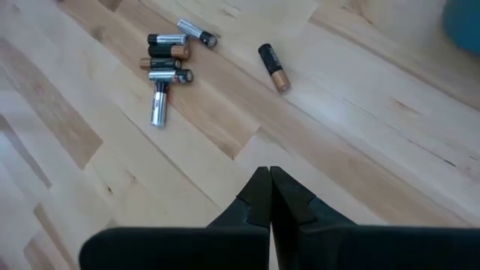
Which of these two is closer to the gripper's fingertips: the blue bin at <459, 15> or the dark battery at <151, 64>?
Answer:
The blue bin.
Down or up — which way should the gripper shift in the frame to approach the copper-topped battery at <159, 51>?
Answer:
Up.
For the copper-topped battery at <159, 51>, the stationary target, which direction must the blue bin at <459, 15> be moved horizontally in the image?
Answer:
Left.
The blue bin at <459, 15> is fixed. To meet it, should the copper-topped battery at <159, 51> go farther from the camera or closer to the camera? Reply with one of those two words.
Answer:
Closer.
